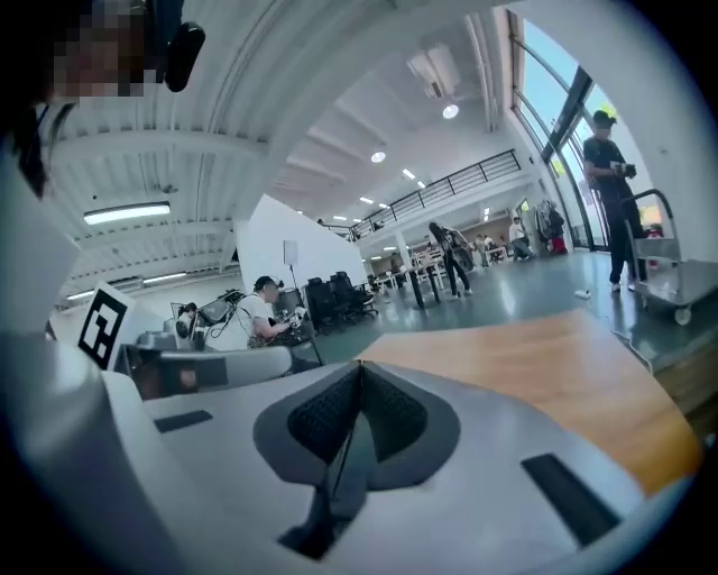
Tell me the distance from the camera to pixel (275, 323). Roughly is fine.
5 ft

Tell me the distance from the camera to pixel (279, 304). Roughly is fine.
9 ft

Tell me the distance from the camera to pixel (298, 301). Roughly is fine.
10 ft

Tell me the distance from the camera to pixel (252, 298). Roughly is fine.
4 ft

Tell me the distance from the camera to pixel (347, 358). Roughly is fine.
6 ft

